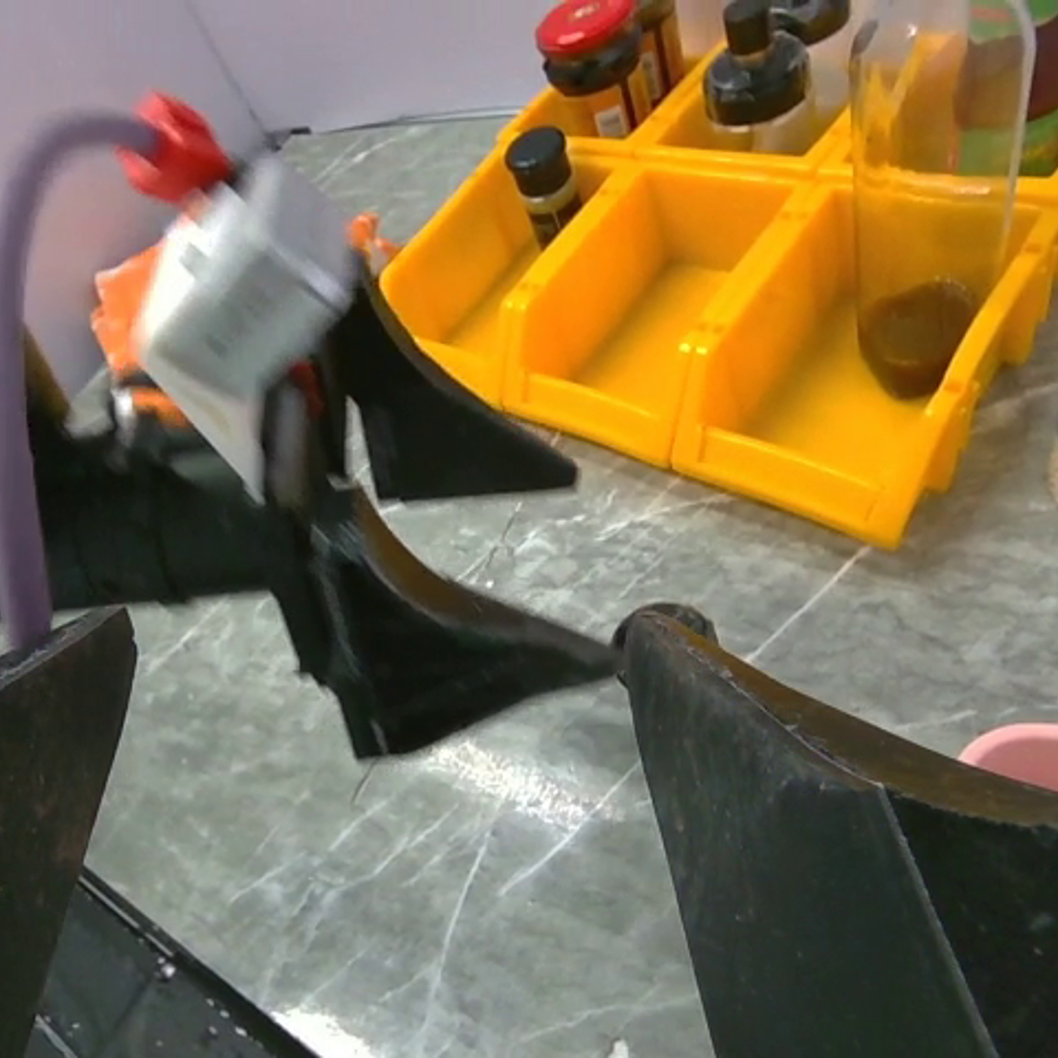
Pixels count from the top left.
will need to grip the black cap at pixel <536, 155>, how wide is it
3.7 cm
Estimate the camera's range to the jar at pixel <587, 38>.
54.9 cm
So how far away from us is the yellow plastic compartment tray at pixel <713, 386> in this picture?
45.3 cm
